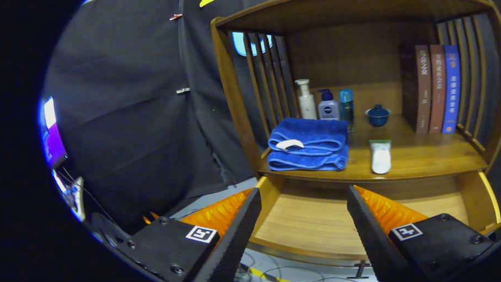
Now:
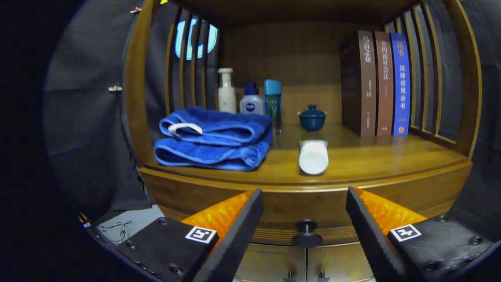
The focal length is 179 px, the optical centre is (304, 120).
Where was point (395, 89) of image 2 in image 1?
[446, 96]
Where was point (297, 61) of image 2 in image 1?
[362, 61]
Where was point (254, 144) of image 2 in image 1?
[340, 151]
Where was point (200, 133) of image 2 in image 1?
[302, 147]
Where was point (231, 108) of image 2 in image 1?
[312, 113]
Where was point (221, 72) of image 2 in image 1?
[299, 83]
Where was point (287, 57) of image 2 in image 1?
[352, 59]
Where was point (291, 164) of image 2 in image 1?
[365, 164]
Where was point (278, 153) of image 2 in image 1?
[355, 153]
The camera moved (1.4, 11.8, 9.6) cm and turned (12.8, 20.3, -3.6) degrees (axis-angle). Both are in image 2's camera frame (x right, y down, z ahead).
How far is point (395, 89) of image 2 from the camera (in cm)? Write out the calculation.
Match in image 1: (446, 96)
Lens distortion: too large to triangulate
Depth ~ 35.2 cm
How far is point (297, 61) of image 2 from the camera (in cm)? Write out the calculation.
Match in image 1: (362, 61)
Lens distortion: too large to triangulate
Depth ~ 50.9 cm
